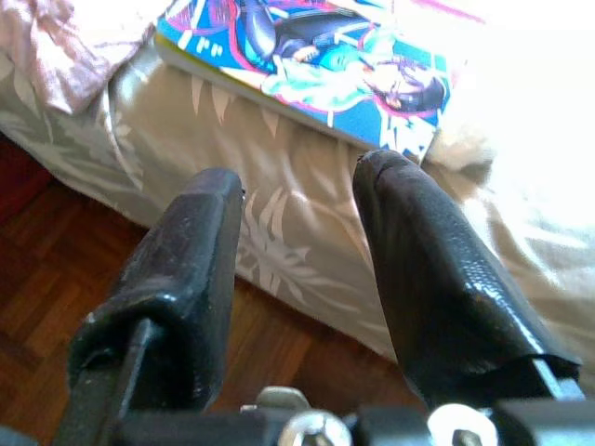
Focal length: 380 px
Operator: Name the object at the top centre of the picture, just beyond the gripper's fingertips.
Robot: It is a book or magazine with a colourful, mostly blue illustrated cover.
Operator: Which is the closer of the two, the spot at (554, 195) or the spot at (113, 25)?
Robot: spot at (554, 195)
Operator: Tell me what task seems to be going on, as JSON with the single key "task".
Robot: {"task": "reaching toward an item on a fabric-covered surface with an open gripper"}
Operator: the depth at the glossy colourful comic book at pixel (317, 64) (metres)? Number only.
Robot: 0.268
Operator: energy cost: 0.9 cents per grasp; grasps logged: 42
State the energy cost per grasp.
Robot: The energy cost is 0.9 cents per grasp.
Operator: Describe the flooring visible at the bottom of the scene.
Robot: The floor is reddish-brown wood laid in a parquet pattern.
